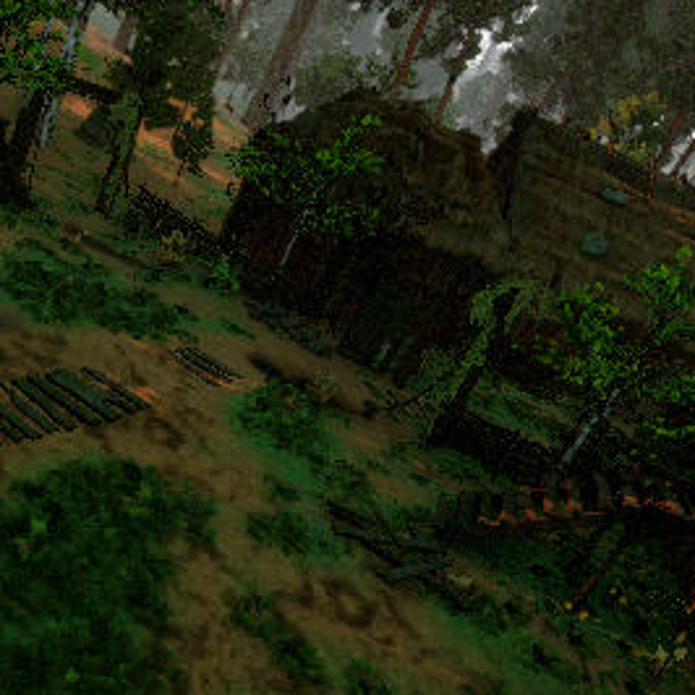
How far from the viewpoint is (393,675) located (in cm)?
1074

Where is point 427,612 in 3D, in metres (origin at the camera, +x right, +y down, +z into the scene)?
(1.10, 3.88, 12.34)

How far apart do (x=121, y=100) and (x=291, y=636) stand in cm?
1923

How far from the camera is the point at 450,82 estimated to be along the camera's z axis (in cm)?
6809

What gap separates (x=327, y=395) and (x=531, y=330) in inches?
591

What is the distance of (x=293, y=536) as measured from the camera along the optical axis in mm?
12287

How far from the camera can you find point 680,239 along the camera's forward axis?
1316 inches

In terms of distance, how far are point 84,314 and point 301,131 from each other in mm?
13864

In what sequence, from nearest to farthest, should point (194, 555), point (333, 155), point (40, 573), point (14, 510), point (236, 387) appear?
point (40, 573)
point (14, 510)
point (194, 555)
point (236, 387)
point (333, 155)

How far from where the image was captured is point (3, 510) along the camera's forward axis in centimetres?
937

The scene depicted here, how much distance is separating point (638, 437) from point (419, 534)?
14.8 meters

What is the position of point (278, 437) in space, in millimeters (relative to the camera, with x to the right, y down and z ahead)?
(-1306, 1676, 15237)

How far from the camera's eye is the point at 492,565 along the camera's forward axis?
48.0 feet

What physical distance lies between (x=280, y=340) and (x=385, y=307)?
3075mm

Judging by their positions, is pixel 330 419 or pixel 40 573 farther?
pixel 330 419

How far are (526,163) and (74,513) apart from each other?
25590 millimetres

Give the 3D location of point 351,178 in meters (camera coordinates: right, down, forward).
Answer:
(-0.09, -4.75, 25.26)

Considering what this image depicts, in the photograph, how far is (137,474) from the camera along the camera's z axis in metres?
11.7

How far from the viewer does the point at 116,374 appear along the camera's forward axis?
572 inches

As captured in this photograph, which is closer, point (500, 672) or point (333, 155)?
point (500, 672)

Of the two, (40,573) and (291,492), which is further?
(291,492)

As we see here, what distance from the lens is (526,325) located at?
31.5m

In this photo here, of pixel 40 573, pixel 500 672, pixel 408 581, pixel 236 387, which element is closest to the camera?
pixel 40 573
